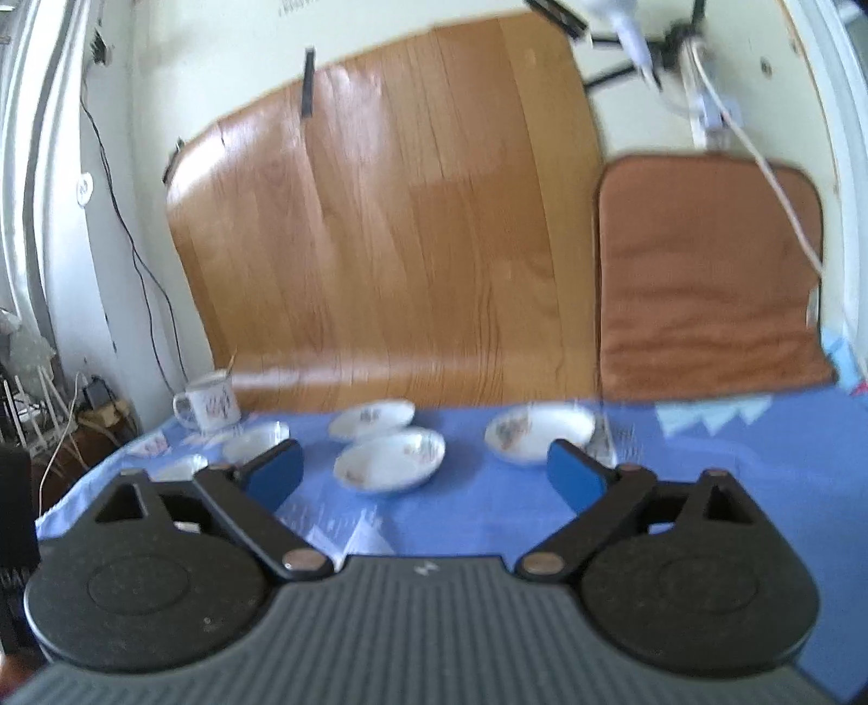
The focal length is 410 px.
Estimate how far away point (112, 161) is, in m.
0.64
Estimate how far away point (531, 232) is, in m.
0.51
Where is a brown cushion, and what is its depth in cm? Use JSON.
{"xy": [706, 277], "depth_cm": 42.6}
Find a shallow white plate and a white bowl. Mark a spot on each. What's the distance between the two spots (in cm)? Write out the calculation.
Shallow white plate: at (399, 461), depth: about 42.8 cm
White bowl: at (381, 417), depth: about 55.5 cm
Gap across the image: about 4.3 cm
Depth gap = 55.5 - 42.8 = 12.7 cm
Total distance = sqrt(gap across the image^2 + depth gap^2) = sqrt(4.3^2 + 12.7^2) = 13.4 cm
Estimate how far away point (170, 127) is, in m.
0.63
